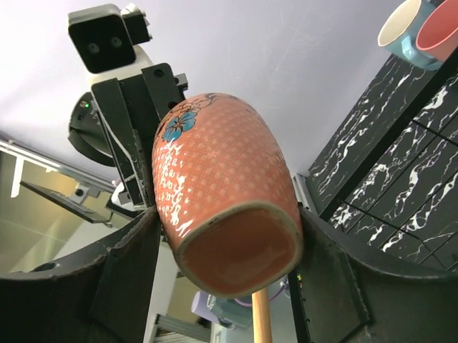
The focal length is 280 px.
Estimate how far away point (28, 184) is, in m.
0.723
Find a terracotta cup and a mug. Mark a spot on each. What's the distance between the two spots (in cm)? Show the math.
Terracotta cup: at (226, 201), depth ≈ 10.8 cm
Mug: at (398, 33), depth ≈ 45.6 cm
Difference in the image plane ≈ 36.7 cm
Depth difference = 45.6 − 10.8 = 34.8 cm
Total distance = √(difference in the image plane² + depth difference²) = √(36.7² + 34.8²) = 50.6 cm
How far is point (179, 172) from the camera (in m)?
0.124
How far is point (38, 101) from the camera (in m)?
0.762
